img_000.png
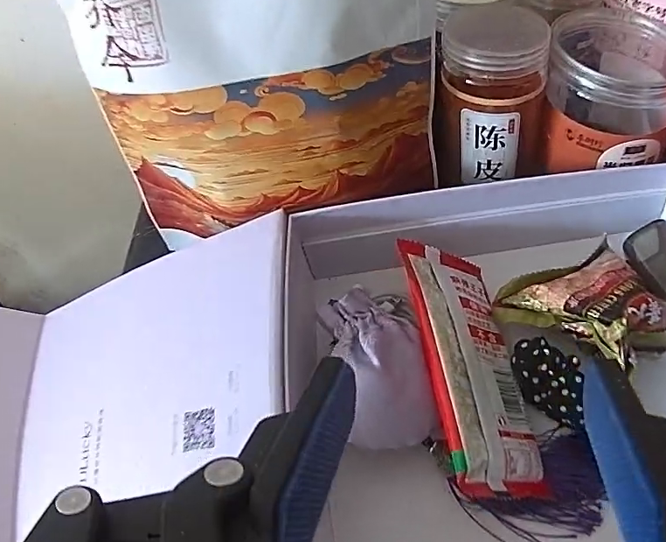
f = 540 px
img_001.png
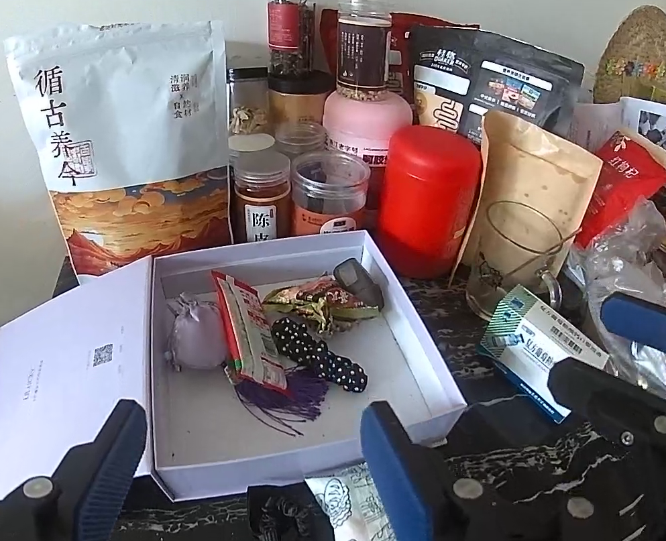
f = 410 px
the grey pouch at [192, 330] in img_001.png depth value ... 32.7 centimeters
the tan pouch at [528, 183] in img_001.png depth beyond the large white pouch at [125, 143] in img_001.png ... 8.9 centimeters
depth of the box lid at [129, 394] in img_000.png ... 27.0 centimeters
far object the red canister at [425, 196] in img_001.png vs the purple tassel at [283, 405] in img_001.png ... The red canister
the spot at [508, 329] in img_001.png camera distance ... 36.4 centimeters
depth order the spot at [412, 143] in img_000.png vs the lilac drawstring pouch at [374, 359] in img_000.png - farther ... The spot at [412, 143] in img_000.png
